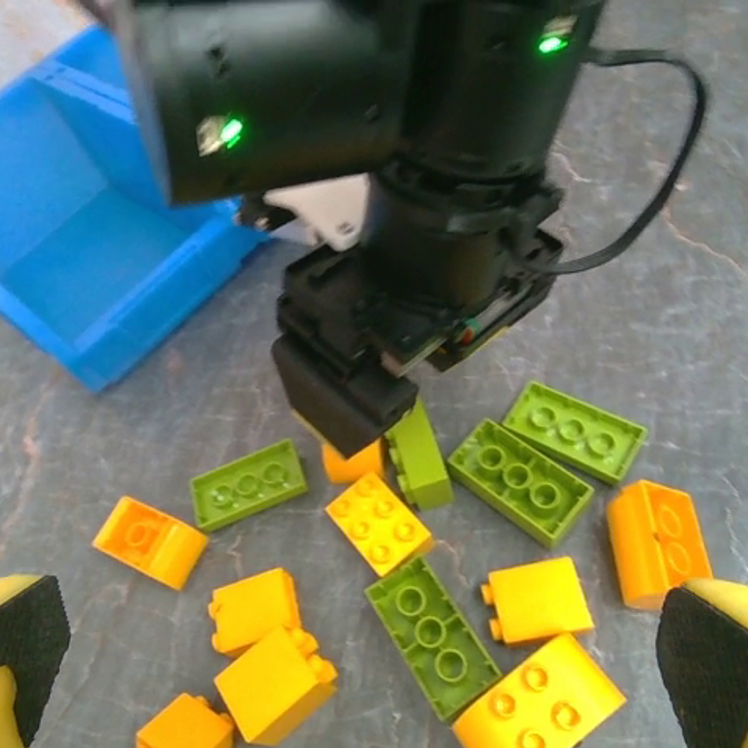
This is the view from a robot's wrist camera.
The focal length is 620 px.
Question: Want the orange brick at [660, 552] closer to the image centre? Push it from which side, left or right?
A) right
B) left
Answer: A

Question: If a scanner swept across the photo starting from its left edge, which would it reach first, the green brick at [453, 670] or the orange brick at [660, 552]?
A) the green brick
B) the orange brick
Answer: A

